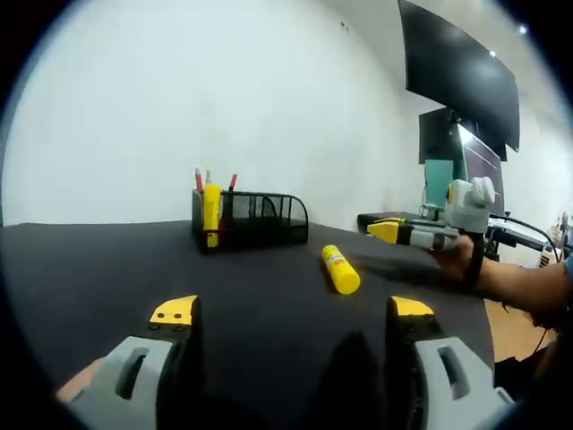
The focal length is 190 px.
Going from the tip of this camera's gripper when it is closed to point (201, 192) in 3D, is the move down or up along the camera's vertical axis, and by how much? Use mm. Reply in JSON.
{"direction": "up", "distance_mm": 94}

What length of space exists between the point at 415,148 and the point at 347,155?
170.0cm

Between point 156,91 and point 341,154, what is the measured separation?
919mm

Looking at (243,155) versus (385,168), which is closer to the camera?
(243,155)

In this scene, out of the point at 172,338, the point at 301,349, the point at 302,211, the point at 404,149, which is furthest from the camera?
the point at 404,149

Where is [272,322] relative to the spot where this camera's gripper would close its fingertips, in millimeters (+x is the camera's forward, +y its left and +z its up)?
(19, 13, -40)

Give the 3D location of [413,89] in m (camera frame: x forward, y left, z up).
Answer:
(0.325, -0.314, 0.323)

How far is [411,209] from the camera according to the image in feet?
6.918

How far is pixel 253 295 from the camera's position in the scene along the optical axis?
0.184 metres

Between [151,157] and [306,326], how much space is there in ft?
1.811

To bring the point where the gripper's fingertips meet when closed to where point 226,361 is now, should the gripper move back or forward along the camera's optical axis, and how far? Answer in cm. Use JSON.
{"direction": "back", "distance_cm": 3.3}

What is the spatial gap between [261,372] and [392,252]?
1.245ft

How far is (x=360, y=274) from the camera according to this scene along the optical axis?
0.256 metres

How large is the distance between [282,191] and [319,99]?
51.3 centimetres

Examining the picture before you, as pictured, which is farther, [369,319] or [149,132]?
[149,132]

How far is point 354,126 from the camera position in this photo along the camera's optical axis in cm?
102.7

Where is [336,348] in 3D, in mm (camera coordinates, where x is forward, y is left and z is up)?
(114, -34, -99)

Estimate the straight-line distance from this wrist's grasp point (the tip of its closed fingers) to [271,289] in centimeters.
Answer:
8.4

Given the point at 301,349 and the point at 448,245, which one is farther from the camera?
the point at 448,245

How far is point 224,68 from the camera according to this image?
0.488 metres

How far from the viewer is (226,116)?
0.549 m

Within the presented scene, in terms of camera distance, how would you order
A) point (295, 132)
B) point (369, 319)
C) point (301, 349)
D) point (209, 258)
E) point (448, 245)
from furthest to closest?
point (295, 132) > point (209, 258) > point (448, 245) > point (369, 319) > point (301, 349)

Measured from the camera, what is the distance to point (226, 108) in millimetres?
541

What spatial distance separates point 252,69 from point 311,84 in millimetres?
331

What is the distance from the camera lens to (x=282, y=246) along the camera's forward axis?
0.373 m

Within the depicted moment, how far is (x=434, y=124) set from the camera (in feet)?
2.510

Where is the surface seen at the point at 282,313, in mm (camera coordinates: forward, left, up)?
(159, 7, -90)
